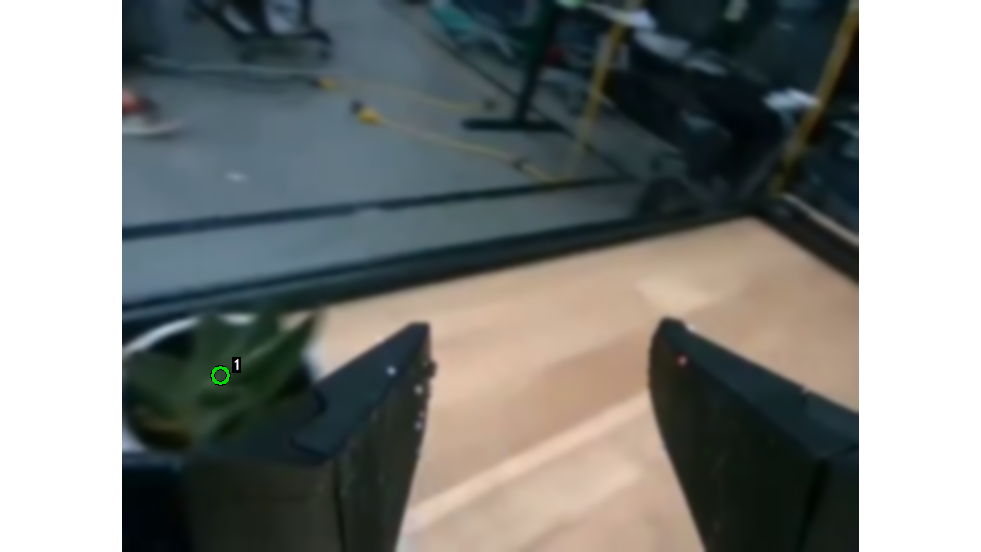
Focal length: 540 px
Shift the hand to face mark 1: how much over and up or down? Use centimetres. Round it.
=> left: 10, down: 5
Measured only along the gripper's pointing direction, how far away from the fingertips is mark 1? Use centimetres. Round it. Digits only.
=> 6
